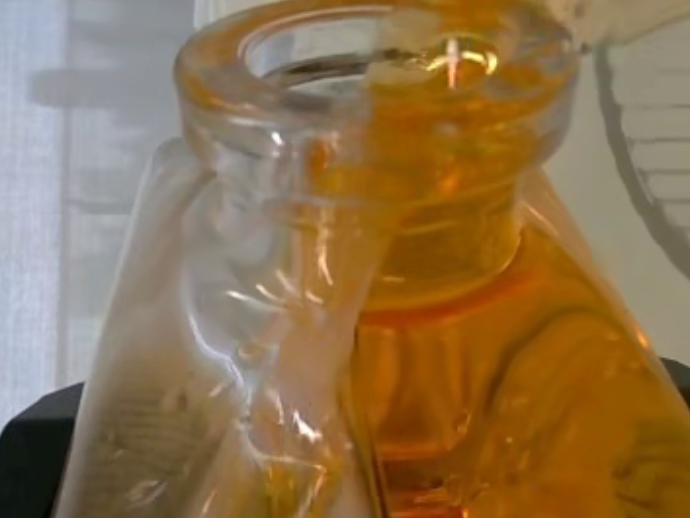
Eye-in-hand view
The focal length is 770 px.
how far is the surface at (32, 122) from the surface at (47, 212) in real life Answer: roughly 10.3 cm
Is the surface at (6, 483) in excess of 10 cm from the lens? Answer: no
What depth would a depth sensor at the camera report for the surface at (47, 212)? Answer: roughly 81.9 cm
